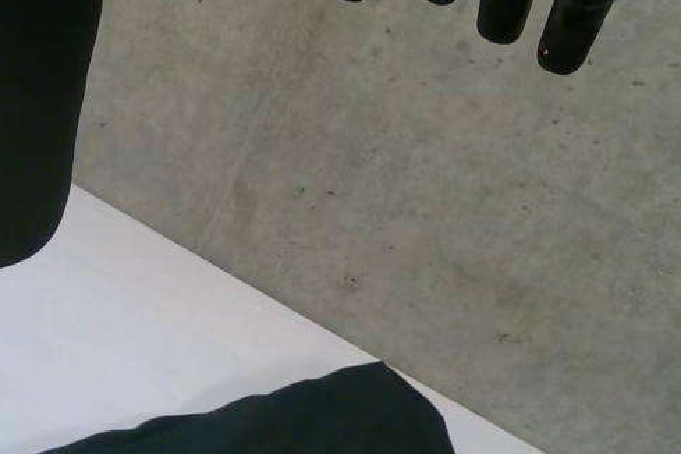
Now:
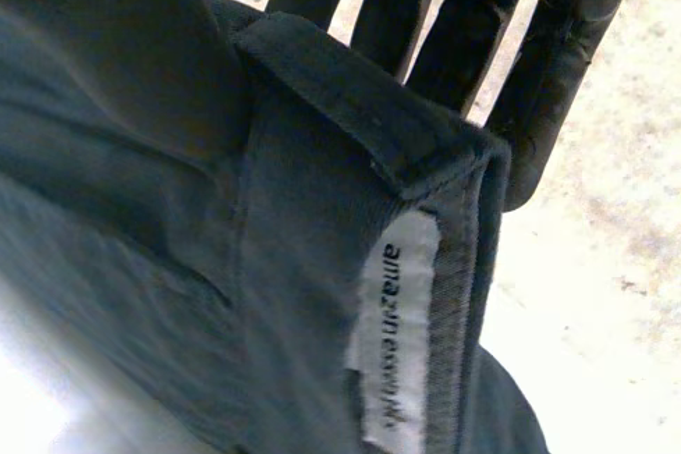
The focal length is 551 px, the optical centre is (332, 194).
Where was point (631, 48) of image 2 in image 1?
[458, 120]
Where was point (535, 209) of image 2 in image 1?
[408, 281]
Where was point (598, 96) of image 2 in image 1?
[439, 168]
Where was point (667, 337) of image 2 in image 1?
[549, 378]
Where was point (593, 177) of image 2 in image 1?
[452, 242]
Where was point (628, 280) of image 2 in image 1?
[504, 332]
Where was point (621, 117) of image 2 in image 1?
[464, 184]
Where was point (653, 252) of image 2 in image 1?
[519, 302]
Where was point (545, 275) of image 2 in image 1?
[430, 341]
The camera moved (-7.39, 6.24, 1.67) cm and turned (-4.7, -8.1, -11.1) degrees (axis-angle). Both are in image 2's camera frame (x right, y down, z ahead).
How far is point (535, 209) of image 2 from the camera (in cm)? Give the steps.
Same point in image 1: (408, 281)
Lens distortion: small
With the camera's turn undone = (408, 281) rotated by (4.7, 8.1, 11.1) degrees = (473, 258)
Disparity in x = 473 - 535 = -62 px
Pixels from centre = 473 - 332 = 141 px
Depth = (focal length * move right - pixels from centre * move ahead) / disparity = (551 * (-7.39) - 141 * 1.67) / (-62) = (-4071.89 - 235.47) / (-62) = -4307.36 / (-62) = 69.5 cm
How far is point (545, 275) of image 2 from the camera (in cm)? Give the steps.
Same point in image 1: (430, 341)
Lens distortion: small
With the camera's turn undone = (430, 341) rotated by (4.7, 8.1, 11.1) degrees = (483, 321)
Disparity in x = 483 - 545 = -62 px
Pixels from centre = 483 - 332 = 151 px
Depth = (focal length * move right - pixels from centre * move ahead) / disparity = (551 * (-7.39) - 151 * 1.67) / (-62) = (-4071.89 - 252.17) / (-62) = -4324.06 / (-62) = 69.7 cm
